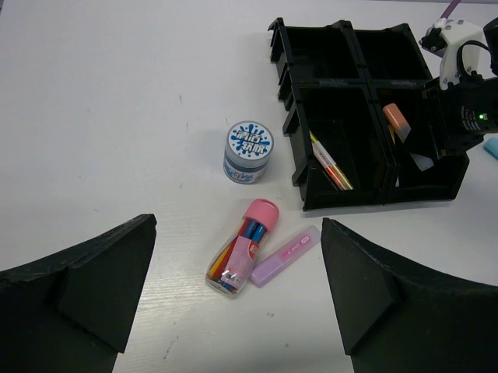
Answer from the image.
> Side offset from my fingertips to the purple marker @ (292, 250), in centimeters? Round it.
I'd say 6 centimeters to the right.
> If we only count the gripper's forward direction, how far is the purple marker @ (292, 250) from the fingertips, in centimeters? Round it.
That'd be 11 centimeters.
